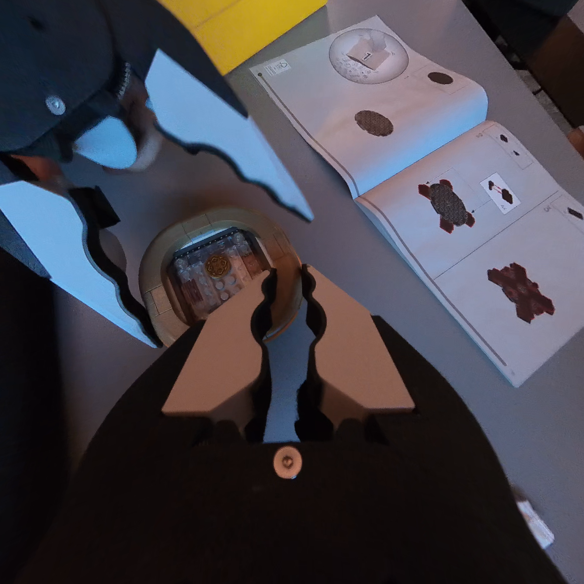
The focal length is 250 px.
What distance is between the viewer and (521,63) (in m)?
0.287

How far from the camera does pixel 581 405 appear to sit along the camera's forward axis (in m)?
0.182

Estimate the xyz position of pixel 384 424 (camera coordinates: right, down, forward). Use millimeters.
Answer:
(23, 33, 60)

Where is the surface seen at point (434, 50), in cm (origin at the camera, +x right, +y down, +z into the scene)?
(16.3, -27.7, 28.1)

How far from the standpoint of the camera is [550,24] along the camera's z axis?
0.299m

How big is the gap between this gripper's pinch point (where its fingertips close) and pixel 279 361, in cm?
7.4

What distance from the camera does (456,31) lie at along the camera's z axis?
0.291 meters

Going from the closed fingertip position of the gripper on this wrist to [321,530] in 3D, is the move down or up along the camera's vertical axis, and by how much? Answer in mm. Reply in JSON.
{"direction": "down", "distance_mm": 54}

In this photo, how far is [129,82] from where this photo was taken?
10.9 cm

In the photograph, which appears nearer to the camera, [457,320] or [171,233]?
[171,233]

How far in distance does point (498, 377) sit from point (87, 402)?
0.993 feet

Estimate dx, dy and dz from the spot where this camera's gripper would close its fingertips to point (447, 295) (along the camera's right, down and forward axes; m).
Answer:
(0.130, 0.016, 0.049)

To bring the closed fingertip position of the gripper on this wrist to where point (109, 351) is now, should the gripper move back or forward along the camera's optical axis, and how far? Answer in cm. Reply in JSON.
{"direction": "forward", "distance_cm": 3.1}

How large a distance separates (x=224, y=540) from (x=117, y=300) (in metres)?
0.125

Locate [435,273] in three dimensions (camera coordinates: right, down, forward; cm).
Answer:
(12.1, -1.6, 20.7)

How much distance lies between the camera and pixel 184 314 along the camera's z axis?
0.144 m

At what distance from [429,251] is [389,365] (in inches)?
6.74

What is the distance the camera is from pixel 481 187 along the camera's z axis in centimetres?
22.8

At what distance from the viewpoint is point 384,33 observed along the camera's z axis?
0.940ft

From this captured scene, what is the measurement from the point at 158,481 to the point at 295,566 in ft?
0.094

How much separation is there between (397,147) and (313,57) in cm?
15.1

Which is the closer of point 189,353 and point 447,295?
point 189,353

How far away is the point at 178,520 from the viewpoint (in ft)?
0.140

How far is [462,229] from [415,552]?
242 mm

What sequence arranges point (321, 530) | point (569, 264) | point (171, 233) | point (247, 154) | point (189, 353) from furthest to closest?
point (569, 264) > point (171, 233) > point (247, 154) > point (189, 353) > point (321, 530)

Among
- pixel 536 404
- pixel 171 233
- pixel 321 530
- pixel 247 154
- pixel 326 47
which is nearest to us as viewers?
pixel 321 530

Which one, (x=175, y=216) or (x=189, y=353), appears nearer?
(x=189, y=353)
